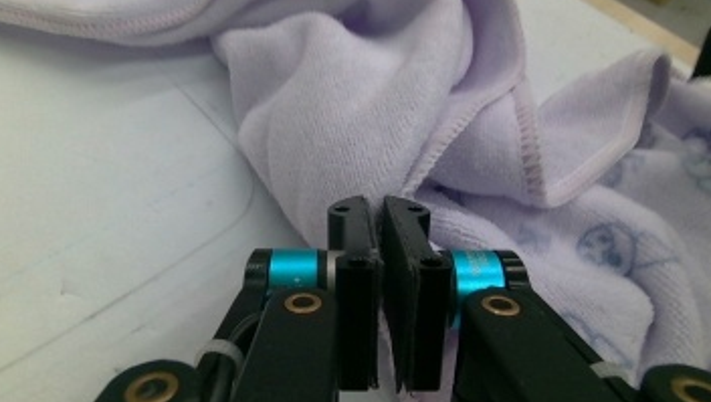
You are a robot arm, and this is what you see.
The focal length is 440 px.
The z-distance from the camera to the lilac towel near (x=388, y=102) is 119 mm.
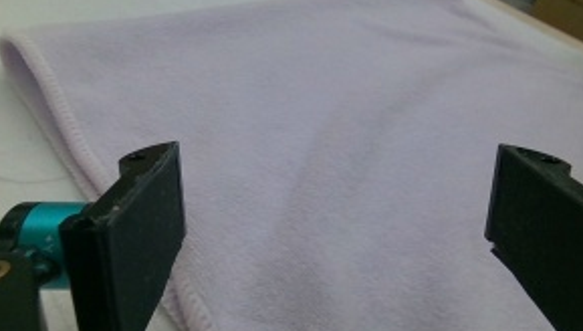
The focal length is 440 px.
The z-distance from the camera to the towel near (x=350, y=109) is 243 mm.
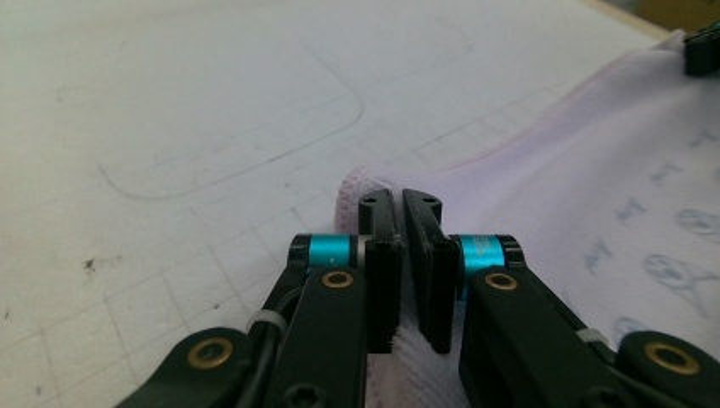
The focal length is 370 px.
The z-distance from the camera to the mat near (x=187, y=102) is 206 mm.
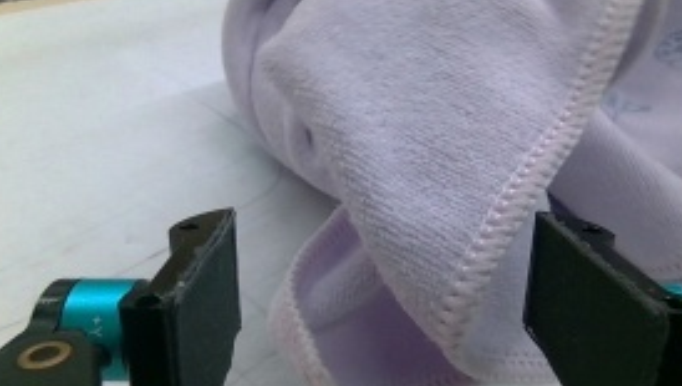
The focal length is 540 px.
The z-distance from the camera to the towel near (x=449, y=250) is 92 mm.
